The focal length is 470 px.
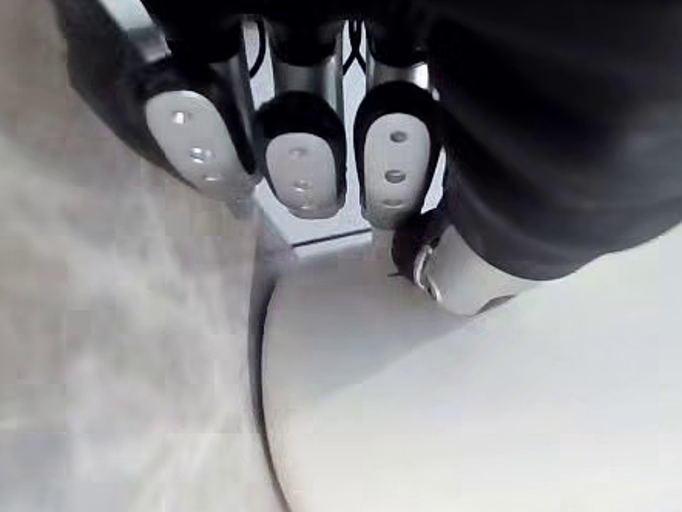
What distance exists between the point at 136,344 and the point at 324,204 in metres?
0.06

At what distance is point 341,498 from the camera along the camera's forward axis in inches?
6.13

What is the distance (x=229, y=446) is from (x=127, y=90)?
0.09m

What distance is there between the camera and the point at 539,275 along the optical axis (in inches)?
3.59

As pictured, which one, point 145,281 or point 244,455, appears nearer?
point 145,281

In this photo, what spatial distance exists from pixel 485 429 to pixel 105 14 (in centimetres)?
14.5

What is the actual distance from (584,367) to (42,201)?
138 mm

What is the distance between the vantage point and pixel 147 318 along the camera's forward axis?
9.9cm

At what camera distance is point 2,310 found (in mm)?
71

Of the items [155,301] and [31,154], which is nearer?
[31,154]

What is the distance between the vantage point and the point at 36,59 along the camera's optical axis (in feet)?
0.26

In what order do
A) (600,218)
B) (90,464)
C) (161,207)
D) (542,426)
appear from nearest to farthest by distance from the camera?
(600,218)
(90,464)
(161,207)
(542,426)

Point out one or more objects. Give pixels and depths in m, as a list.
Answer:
- mug (562, 397): 0.134 m

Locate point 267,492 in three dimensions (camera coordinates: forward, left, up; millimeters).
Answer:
(156, 23, -75)

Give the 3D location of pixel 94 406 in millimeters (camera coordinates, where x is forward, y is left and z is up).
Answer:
(86, 42, -26)

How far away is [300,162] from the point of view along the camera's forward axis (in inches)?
4.22

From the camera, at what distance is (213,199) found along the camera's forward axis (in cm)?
12.4

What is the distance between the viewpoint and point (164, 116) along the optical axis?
0.09m
